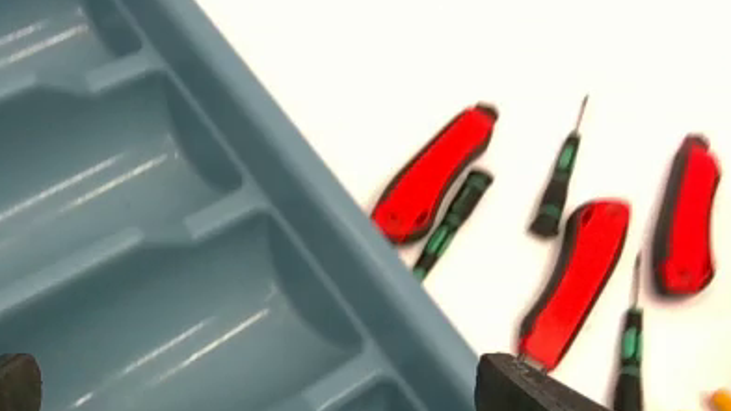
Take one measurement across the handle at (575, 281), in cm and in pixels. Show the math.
True size ≈ 3.3 cm
Edge pixels: (553, 271), (600, 292)
Apparent size = √((600 - 553)² + (292 - 271)²) = 51 px
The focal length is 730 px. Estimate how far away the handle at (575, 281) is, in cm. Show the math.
Depth = focal length · true size / apparent size = 730 · 3.3 / 51 = 47.2 cm
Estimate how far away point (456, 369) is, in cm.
35.2
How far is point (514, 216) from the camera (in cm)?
50.7
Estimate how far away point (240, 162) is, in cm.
42.4
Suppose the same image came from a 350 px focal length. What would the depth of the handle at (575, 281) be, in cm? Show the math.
Depth = focal length · true size / apparent size = 350 · 3.3 / 51 = 22.6 cm
